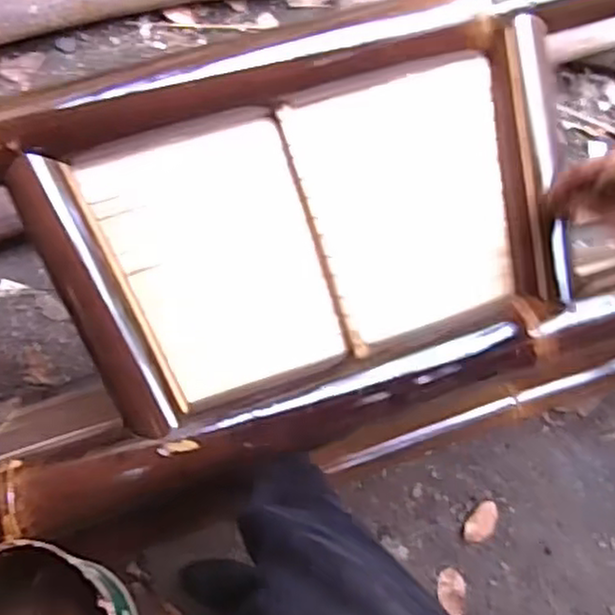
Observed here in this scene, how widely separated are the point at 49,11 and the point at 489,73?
0.705 metres

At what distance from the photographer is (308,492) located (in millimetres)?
810

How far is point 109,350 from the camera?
0.592 m

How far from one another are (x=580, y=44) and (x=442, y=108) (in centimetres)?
69.7

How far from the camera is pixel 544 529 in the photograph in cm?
129.3

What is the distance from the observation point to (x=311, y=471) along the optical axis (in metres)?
0.832

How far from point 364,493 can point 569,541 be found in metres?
0.387

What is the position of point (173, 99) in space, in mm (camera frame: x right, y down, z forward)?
(-120, -186, 609)

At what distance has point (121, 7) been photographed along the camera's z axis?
1.050m

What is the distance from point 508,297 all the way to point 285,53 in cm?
30.1

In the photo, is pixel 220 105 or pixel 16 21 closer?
pixel 220 105

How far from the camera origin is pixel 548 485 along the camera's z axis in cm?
128.8

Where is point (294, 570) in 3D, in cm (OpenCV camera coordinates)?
(-1.4, 25.4, 69.7)

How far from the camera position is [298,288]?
0.848 m

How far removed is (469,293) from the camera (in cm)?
66.3

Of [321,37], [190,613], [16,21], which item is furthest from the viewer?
[190,613]

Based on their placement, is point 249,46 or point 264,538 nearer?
point 249,46

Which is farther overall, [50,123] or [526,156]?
[526,156]

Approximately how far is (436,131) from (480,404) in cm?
64.2

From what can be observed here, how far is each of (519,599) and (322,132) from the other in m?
1.003

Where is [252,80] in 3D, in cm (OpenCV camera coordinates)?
(-5.1, -20.8, 62.9)

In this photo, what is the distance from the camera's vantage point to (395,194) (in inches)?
25.87

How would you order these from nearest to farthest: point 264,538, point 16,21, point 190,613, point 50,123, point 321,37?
point 50,123 < point 321,37 < point 264,538 < point 16,21 < point 190,613
